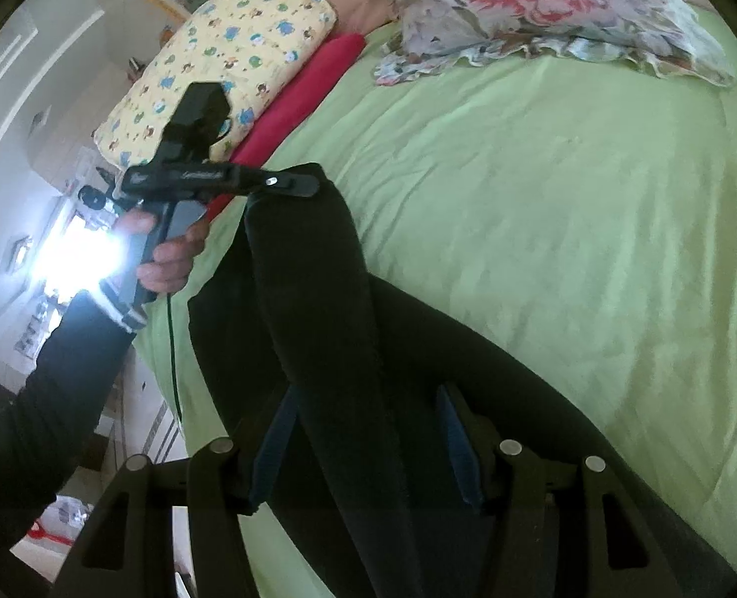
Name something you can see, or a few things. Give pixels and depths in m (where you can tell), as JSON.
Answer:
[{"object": "green bed sheet", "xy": [568, 204], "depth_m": 0.145}, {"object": "yellow patterned pillow", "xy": [219, 55]}, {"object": "red roll", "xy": [299, 100], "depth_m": 0.438}]

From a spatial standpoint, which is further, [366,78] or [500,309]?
[366,78]

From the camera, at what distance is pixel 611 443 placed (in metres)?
0.089

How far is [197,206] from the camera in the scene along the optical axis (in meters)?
0.220

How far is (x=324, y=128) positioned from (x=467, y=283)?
1.079ft

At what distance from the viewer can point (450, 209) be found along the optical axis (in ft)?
0.638

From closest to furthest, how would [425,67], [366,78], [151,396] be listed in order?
[425,67] < [366,78] < [151,396]

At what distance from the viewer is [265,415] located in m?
0.091

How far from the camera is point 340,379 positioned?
0.145 m

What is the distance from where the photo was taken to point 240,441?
7.7cm

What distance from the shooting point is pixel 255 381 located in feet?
0.688

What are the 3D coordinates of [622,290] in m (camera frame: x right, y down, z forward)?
(0.125, -0.005, 0.112)

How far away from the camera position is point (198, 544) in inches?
1.53

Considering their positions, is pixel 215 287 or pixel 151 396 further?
pixel 151 396

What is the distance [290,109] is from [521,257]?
1.533ft

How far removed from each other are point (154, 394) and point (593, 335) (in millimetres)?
2974

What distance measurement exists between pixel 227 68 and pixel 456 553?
2.171 ft

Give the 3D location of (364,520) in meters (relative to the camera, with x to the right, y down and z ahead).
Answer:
(-0.002, 0.099, 0.111)
